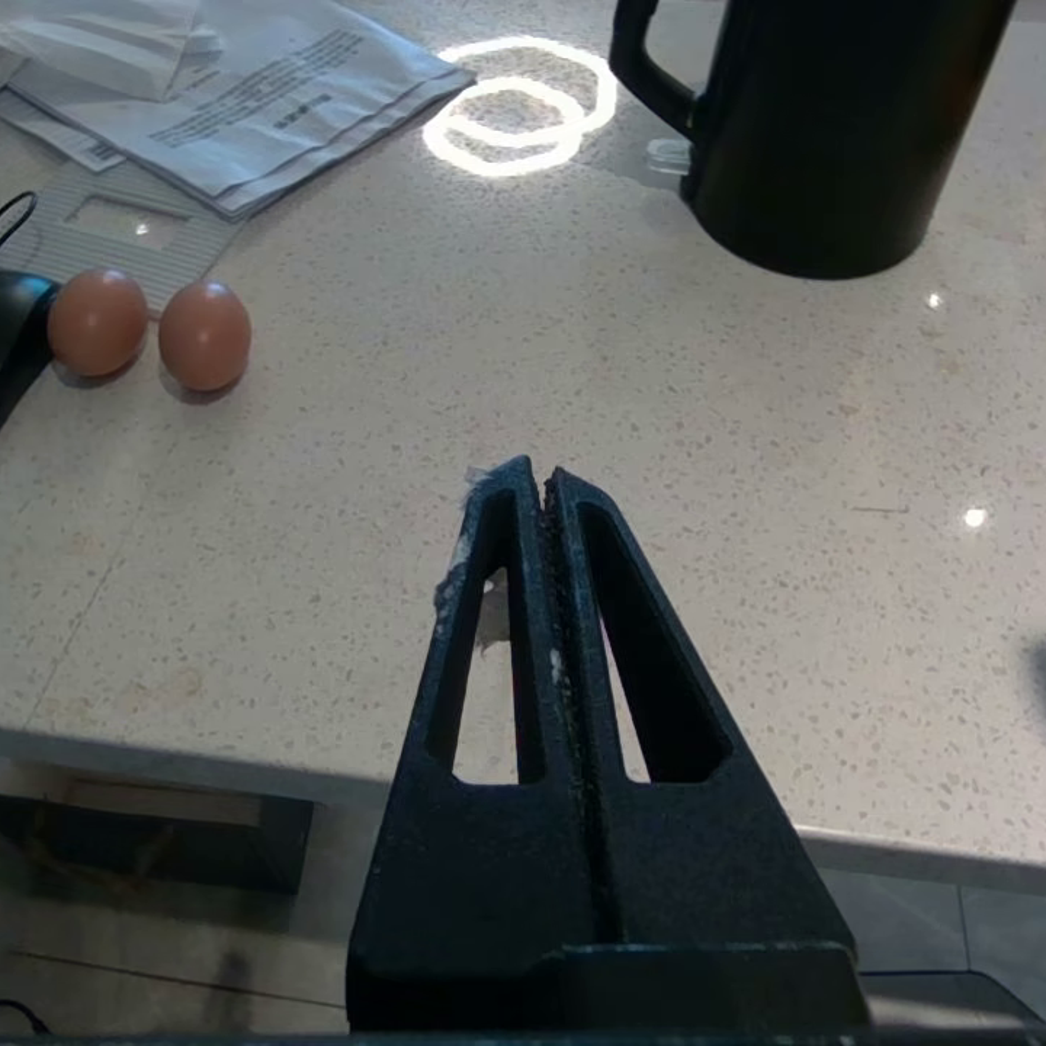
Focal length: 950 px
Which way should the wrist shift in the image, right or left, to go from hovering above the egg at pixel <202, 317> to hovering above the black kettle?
Right.

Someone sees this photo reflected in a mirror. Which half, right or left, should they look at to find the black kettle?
Left.

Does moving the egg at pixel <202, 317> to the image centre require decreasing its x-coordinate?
No.

